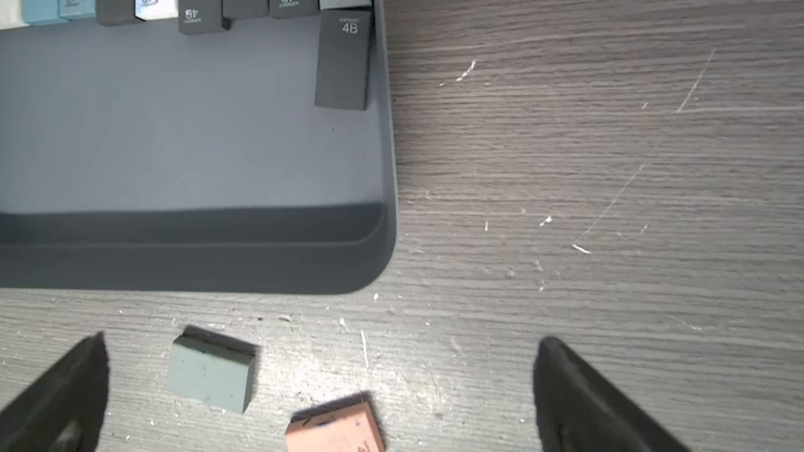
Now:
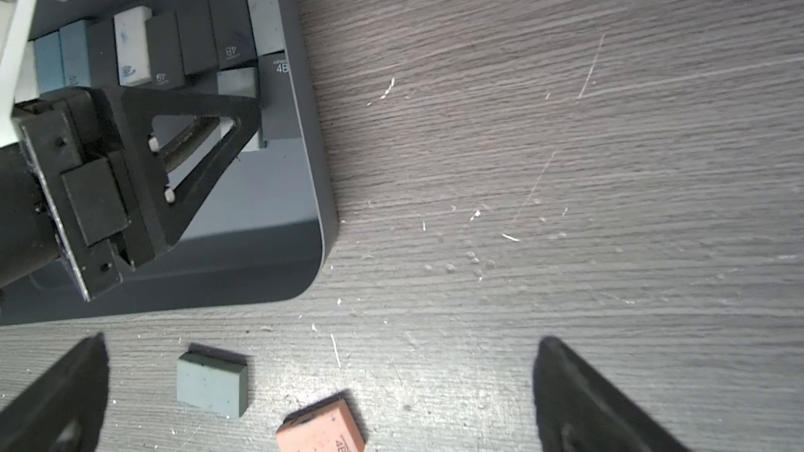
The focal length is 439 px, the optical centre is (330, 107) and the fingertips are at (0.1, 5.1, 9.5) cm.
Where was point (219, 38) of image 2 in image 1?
out of view
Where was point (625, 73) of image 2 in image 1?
[730, 94]
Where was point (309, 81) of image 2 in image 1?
[386, 47]
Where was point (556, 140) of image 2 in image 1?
[646, 153]
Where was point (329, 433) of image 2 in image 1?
[351, 438]
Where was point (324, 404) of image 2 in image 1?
[344, 405]
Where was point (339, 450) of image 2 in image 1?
out of view
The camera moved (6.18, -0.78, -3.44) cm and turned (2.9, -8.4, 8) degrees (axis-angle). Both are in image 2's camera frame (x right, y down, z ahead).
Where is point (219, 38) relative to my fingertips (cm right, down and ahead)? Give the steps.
Match in image 1: out of view, so can't triangulate
Depth ≈ 25.8 cm
Right of the camera ≈ -6.5 cm
Down from the camera ≈ -3.8 cm
From the fingertips = (right, down, depth) - fingertips = (-6.5, -3.8, 25.8) - (0.1, 5.1, 9.5) = (-6.6, -8.9, 16.3) cm
Between the fingers? no
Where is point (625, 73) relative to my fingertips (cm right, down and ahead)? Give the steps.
Match in image 1: (730, 94)
Lens distortion: small
Without the rotation = (730, 94) rotated by (-2.9, 8.4, -8) degrees = (859, 46)
Disparity in x = 859 - 625 = 234 px
Pixels from centre = 859 - 330 = 529 px
Depth = (focal length × move right - pixels from centre × move ahead) / disparity = (439 × 6.18 - 529 × (-3.44)) / 234 = (2713.02 - (-1819.76)) / 234 = 4532.78 / 234 = 19.4 cm
Right of the camera = (x - centre x) × depth / focal length = (625 - 330) × 19.4 / 439 = 13.0 cm
Down from the camera = (y - centre y) × depth / focal length = (73 - 107) × 19.4 / 439 = -1.5 cm
From the fingertips = (right, down, depth) - fingertips = (13.0, -1.5, 19.4) - (0.1, 5.1, 9.5) = (12.9, -6.6, 9.9) cm
Between the fingers? no
